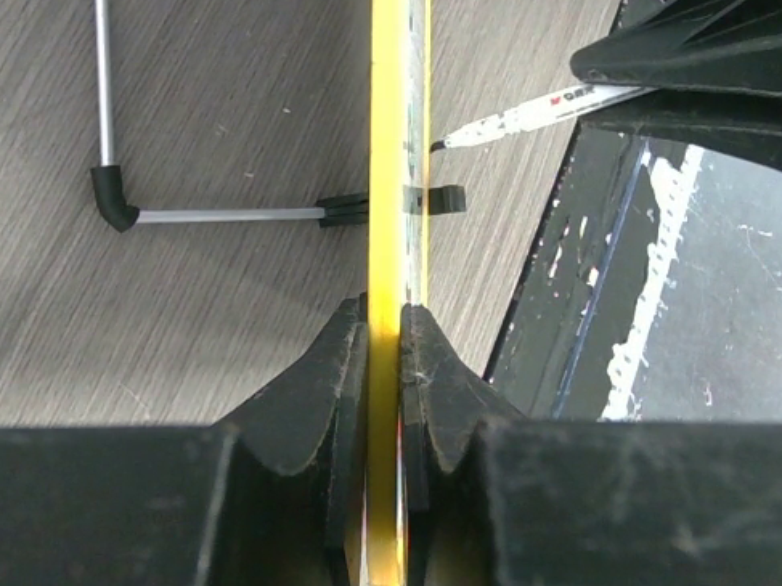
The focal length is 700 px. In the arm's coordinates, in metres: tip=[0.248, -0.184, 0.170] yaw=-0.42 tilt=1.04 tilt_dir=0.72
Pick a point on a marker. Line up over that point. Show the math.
Marker: pixel (578, 100)
Going straight down, the gripper lands at: (157, 286)
Gap right in the image ≈ 0.104 m
Gap up in the image ≈ 0.065 m
Image right, in the arm's axes = (cos(yaw), sin(yaw)) = (cos(-0.42), sin(-0.42)) = (0.913, -0.408)
Image up, in the arm's axes = (-sin(yaw), cos(yaw)) = (0.408, 0.913)
Move = gap right * image right + gap up * image up = 0.104 * (0.913, -0.408) + 0.065 * (0.408, 0.913) = (0.121, 0.017) m
Target = tip + move = (0.248, -0.184) + (0.121, 0.017) = (0.369, -0.167) m
Length of the move = sqrt(0.121^2 + 0.017^2) = 0.122 m
Lined up to begin with (within 0.02 m)? 0.122 >= 0.02, so no
